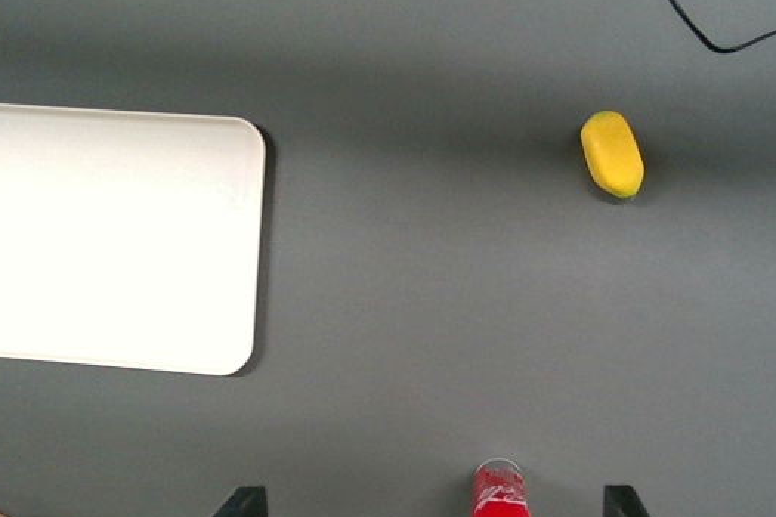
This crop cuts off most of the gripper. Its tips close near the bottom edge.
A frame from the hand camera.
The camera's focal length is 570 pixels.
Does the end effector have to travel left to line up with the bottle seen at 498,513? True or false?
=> false
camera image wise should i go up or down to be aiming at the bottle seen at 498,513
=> For the jaws to point directly at the bottle seen at 498,513, the camera frame direction is down.
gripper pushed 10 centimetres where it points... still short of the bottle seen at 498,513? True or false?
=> true
